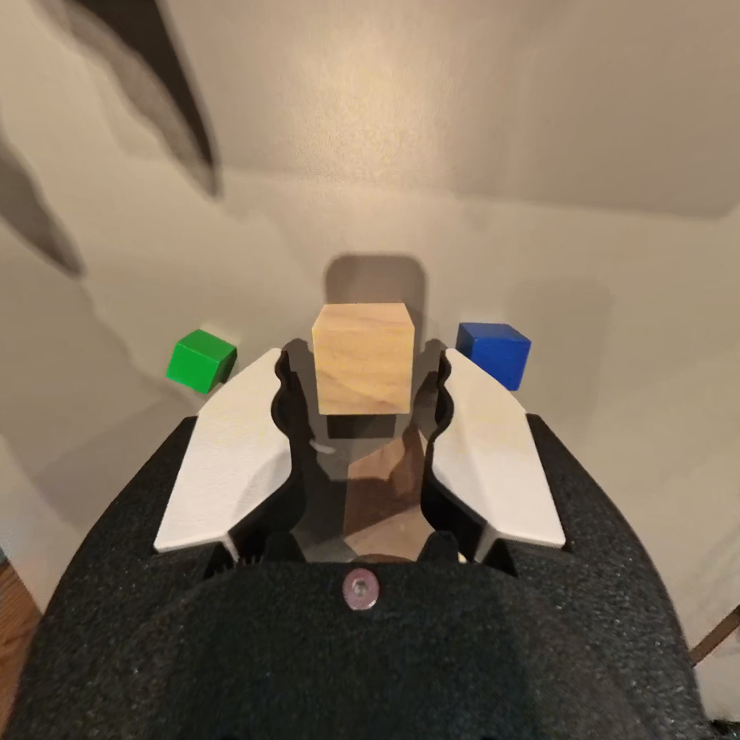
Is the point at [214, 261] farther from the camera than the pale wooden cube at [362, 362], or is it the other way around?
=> point at [214, 261]
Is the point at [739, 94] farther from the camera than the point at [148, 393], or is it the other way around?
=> point at [148, 393]
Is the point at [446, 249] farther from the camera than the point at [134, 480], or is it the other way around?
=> point at [446, 249]
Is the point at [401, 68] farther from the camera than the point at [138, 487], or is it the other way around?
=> point at [401, 68]
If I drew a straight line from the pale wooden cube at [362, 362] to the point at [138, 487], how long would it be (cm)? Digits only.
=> 7.7
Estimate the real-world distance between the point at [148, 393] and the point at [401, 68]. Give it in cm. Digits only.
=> 19.2
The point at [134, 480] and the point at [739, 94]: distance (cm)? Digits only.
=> 23.8
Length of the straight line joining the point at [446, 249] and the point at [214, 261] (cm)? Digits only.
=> 10.7
